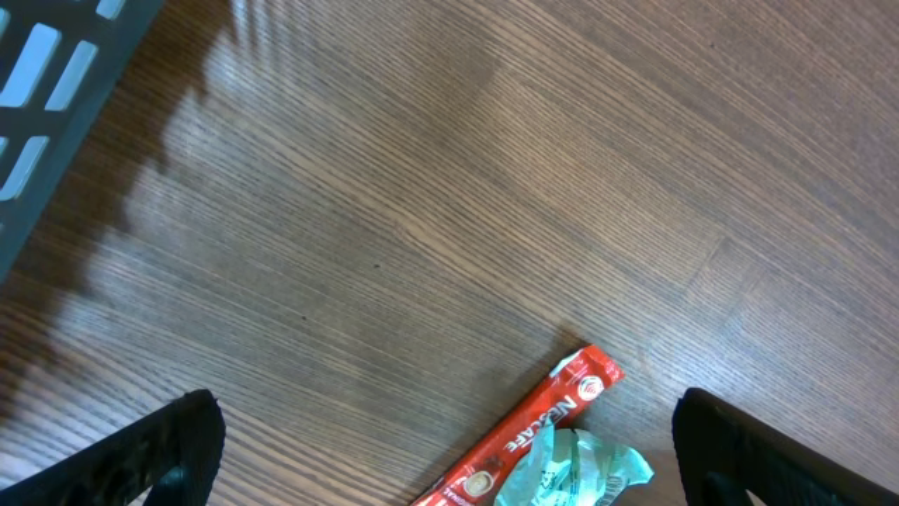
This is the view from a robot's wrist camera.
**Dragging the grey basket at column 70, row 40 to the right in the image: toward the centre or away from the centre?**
Toward the centre

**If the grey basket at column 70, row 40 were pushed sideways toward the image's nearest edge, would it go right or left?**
Left

